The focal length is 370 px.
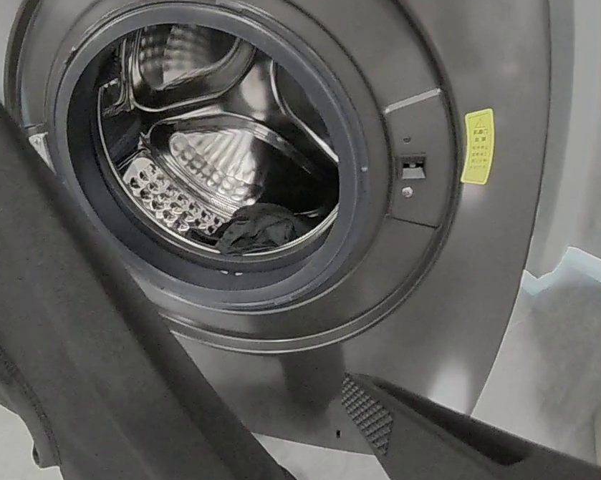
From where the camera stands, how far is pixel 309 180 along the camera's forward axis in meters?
0.651

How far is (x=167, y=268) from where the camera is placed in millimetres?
437

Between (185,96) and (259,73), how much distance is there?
143 mm

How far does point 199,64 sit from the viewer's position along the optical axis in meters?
0.550

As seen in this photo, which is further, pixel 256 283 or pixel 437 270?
pixel 256 283

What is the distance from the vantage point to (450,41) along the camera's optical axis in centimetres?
22.7

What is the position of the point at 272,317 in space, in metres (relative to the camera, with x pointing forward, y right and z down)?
(0.429, -0.029, 0.087)

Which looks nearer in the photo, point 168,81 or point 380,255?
point 380,255

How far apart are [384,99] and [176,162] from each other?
0.503m

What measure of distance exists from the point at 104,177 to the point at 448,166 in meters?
0.373

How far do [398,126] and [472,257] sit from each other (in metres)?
0.127

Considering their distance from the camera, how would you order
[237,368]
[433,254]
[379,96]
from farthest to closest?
[237,368]
[433,254]
[379,96]

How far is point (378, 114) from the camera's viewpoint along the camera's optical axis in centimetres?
27.5

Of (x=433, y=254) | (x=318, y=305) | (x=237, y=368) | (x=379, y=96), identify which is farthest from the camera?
(x=237, y=368)

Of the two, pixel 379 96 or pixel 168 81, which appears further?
pixel 168 81

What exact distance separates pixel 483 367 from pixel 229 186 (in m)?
0.493

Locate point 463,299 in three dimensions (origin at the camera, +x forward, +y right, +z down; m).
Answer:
(0.348, 0.149, 0.054)

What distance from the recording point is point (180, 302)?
0.452 metres

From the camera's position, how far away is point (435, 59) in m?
0.237

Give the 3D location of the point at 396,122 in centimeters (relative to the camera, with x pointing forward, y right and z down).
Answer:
(27.4, 7.3, -8.3)

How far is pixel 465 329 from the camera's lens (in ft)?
1.210

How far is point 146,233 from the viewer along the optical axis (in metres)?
0.454

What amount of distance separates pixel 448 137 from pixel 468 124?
1.8cm
